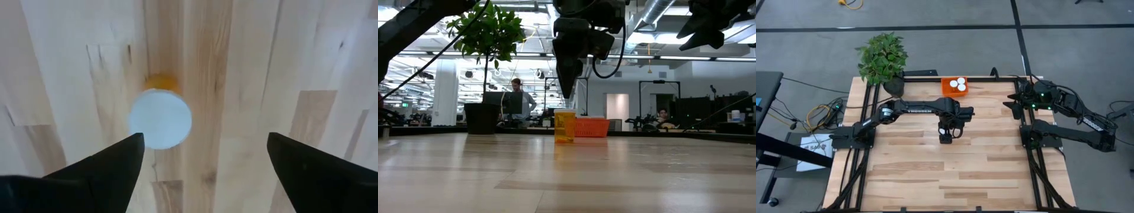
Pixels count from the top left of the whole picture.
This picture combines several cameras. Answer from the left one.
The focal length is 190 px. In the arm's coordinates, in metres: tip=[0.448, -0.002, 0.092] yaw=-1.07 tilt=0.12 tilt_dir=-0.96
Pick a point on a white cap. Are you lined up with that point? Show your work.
White cap: at (159, 118)
Going straight down, the gripper lands at: (189, 96)
Offset right in the picture ~ -0.029 m
Offset up in the picture ~ 0.003 m
Picture right, in the arm's axes = (cos(yaw), sin(yaw)) = (cos(-1.07), sin(-1.07)) = (0.480, -0.877)
Picture up, in the arm's axes = (-sin(yaw), cos(yaw)) = (0.877, 0.480)
Move = offset right * picture right + offset up * picture up = -0.029 * (0.480, -0.877) + 0.003 * (0.877, 0.480) = (-0.011, 0.027) m
Target = tip + move = (0.448, -0.002) + (-0.011, 0.027) = (0.437, 0.025) m
Distance to move = sqrt((-0.011)**2 + 0.027**2) = 0.029 m
Lined up (within 0.02 m)? 0.029 >= 0.02, so no
